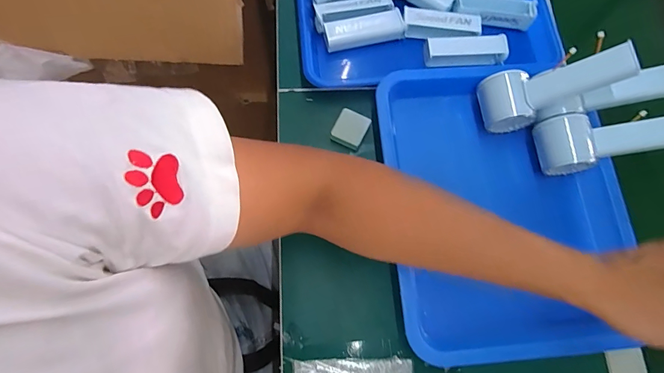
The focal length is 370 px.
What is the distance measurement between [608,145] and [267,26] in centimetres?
49.5

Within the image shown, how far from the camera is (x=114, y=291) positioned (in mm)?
186

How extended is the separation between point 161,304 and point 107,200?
0.100m

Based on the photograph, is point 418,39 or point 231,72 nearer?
point 418,39

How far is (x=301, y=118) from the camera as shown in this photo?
46.1 cm

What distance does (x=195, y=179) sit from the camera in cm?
20.7

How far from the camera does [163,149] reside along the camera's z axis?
0.641 ft

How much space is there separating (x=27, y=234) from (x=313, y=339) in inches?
12.05

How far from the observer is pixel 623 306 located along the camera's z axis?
0.261 meters

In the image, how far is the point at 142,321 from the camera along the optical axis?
0.217m

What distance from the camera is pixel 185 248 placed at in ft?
0.722

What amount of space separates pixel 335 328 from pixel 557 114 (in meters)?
0.348

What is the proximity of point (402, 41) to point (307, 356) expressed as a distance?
1.327 ft

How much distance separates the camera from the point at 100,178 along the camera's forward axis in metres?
0.167

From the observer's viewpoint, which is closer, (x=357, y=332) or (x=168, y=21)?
(x=357, y=332)

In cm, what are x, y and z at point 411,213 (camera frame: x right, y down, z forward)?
(6.4, 2.1, 29.3)

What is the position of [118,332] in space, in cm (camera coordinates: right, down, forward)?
(-11.5, 7.9, 19.7)

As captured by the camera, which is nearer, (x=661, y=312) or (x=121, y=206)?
(x=121, y=206)

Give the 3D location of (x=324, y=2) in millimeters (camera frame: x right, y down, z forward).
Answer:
(-10, -239, 476)

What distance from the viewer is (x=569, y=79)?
0.392 metres

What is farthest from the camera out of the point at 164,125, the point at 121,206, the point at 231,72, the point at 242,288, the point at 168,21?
the point at 231,72

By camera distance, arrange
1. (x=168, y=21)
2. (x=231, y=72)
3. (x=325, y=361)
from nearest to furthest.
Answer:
(x=325, y=361)
(x=168, y=21)
(x=231, y=72)

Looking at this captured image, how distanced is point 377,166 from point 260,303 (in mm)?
348
